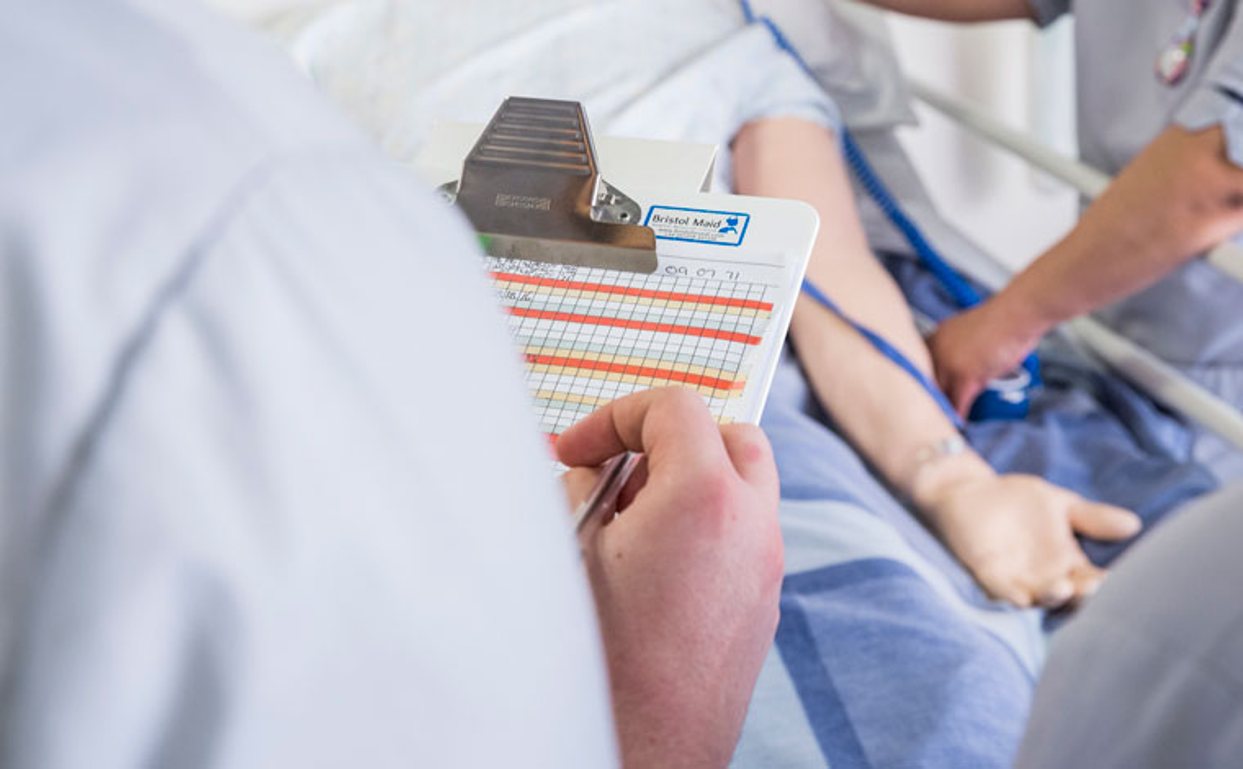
The real width of the clipboard is roughly 22.0 cm.
The estimated depth of the metal clipboard clip from the camera is 99.3 cm.
The actual length of the metal clipboard clip is close to 11.8 cm.
